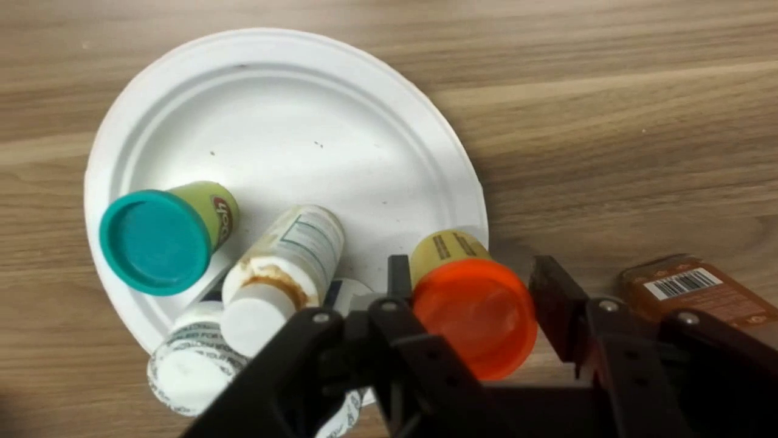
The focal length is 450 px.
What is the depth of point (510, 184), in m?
0.243
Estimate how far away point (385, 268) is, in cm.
26.2
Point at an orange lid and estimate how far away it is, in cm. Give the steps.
Position in the image: (474, 308)
Edges: (436, 268), (527, 355)
Span in the image = √((527 - 436)² + (355 - 268)²) = 126 px
True span ≈ 4.6 cm
Depth = focal length × true span / span in the image = 450 × 4.6 / 126 = 16.4 cm
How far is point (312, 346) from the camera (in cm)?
10.6
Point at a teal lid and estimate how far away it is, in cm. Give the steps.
Position in the image: (155, 241)
Edges: (122, 197), (188, 287)
Span in the image = √((188 - 122)² + (287 - 197)²) = 112 px
True span ≈ 5.0 cm
Depth = focal length × true span / span in the image = 450 × 5.0 / 112 = 20.1 cm
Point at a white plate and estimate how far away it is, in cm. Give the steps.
Position in the image: (265, 111)
Edges: (85, 218), (447, 123)
Span in the image = √((447 - 85)² + (218 - 123)²) = 374 px
True span ≈ 20.1 cm
Depth = focal length × true span / span in the image = 450 × 20.1 / 374 = 24.2 cm
